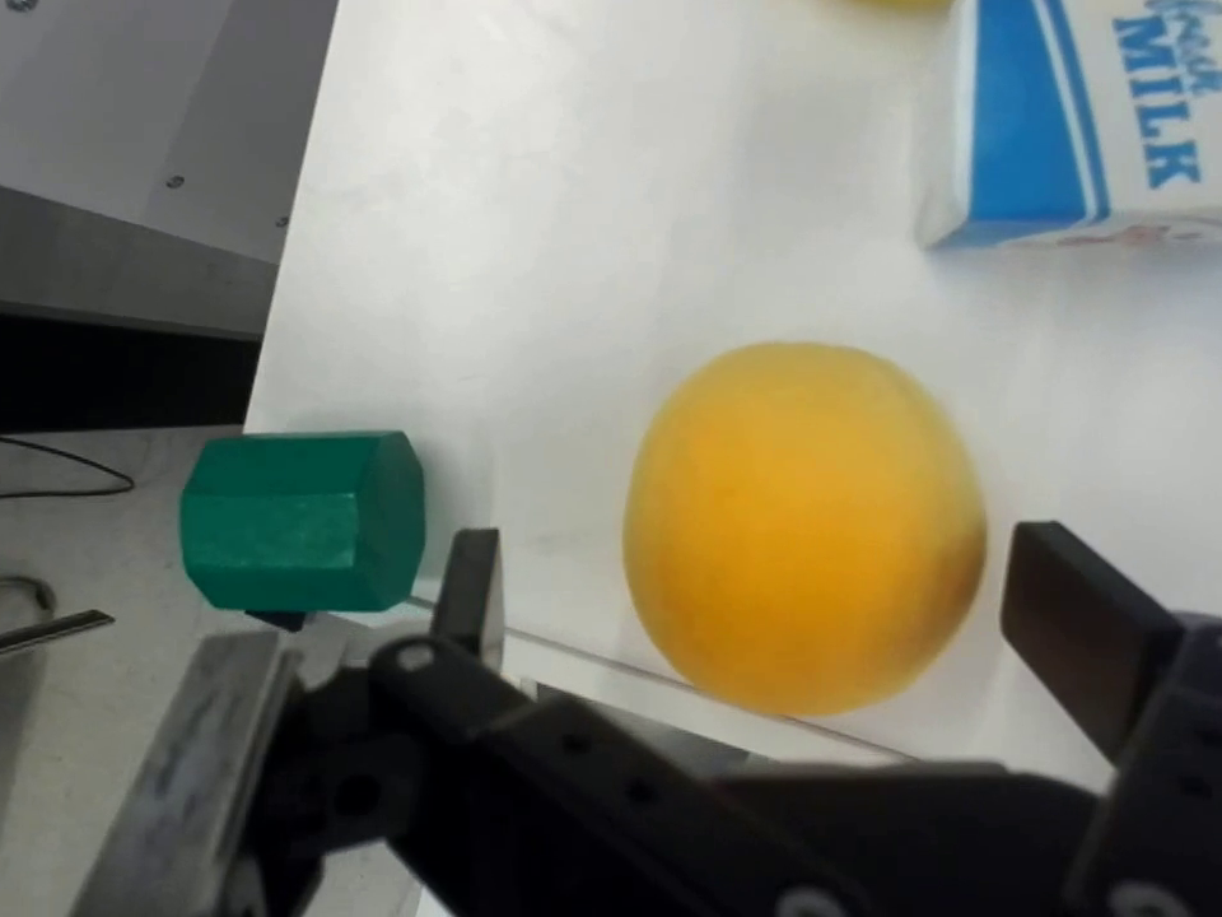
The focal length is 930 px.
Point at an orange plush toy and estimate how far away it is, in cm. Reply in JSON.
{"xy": [803, 522], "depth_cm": 15.9}
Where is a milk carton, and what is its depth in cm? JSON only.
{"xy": [1179, 116], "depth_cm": 14.7}
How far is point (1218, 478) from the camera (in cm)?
19.3
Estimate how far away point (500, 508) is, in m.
0.223
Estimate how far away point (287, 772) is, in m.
0.104
